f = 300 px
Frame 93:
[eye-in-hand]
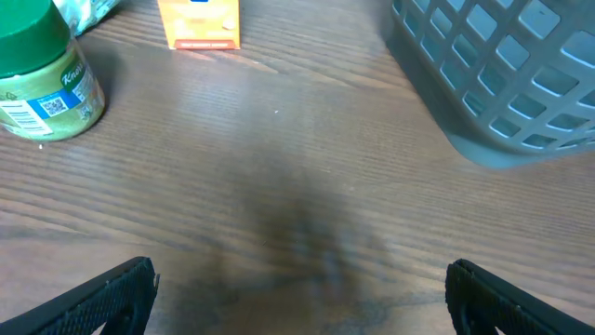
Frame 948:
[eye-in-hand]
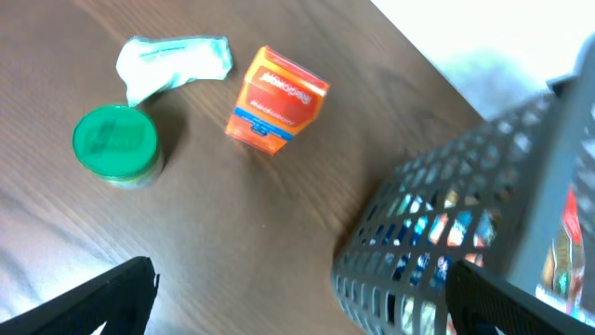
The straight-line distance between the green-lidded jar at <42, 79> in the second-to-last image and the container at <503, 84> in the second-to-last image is 28.8 centimeters.
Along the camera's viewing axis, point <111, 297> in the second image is 7.4 centimeters out.
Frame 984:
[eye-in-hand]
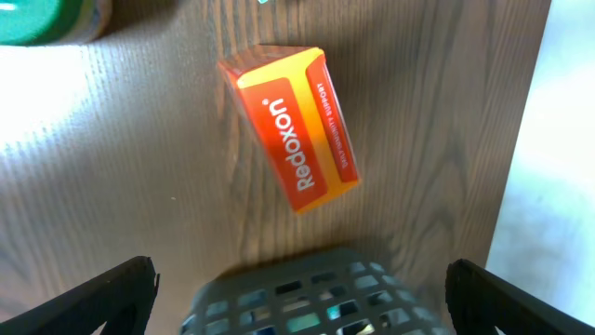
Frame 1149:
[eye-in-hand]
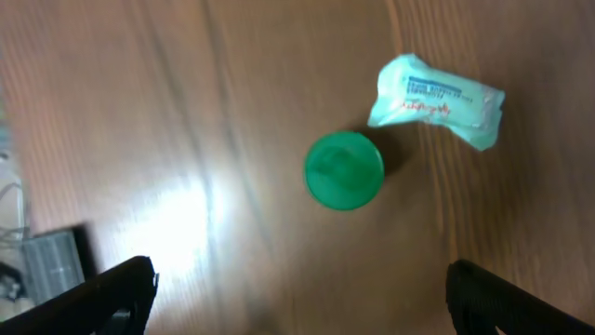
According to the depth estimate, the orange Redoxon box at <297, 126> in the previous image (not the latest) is 12.8 centimeters from the camera.
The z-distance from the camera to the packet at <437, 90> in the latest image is 27.4 centimeters.
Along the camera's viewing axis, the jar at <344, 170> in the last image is 24.3 centimeters out.
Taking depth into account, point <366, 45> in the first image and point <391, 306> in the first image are 27.1 centimeters apart.
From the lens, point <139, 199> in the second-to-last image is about 26.6 centimeters away.
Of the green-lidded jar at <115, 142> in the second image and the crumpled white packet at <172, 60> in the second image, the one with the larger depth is the crumpled white packet.
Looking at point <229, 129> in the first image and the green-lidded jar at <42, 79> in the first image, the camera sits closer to the green-lidded jar at <42, 79> in the first image.
